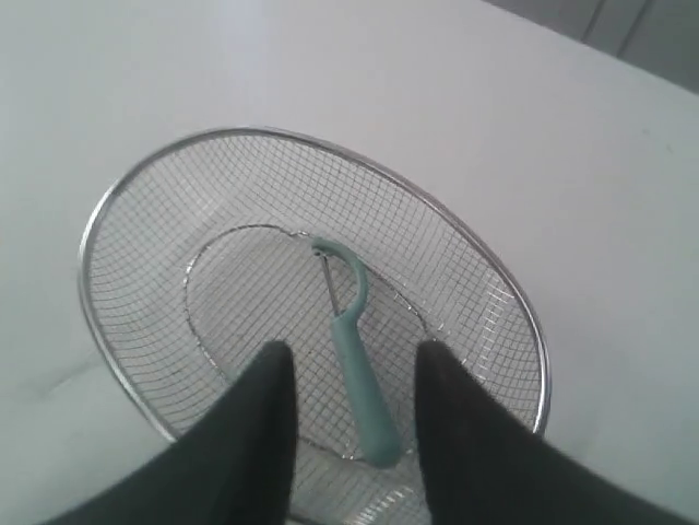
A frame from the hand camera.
Prompt: Give the depth of the surface at [113, 420] relative to the camera. I need it in centimeters.
Response: 36.1 cm

Prompt: How far does the surface at [113, 420] sit from the surface at [353, 432] (centimeters)?
Response: 16.0 cm

Prompt: How far does the surface at [353, 432] lie from the point of view of this shot (centimeters)?
Response: 35.5 cm

Prompt: Can you tell me which is farther away, the surface at [110, 261] or the surface at [51, 82]?
Response: The surface at [51, 82]

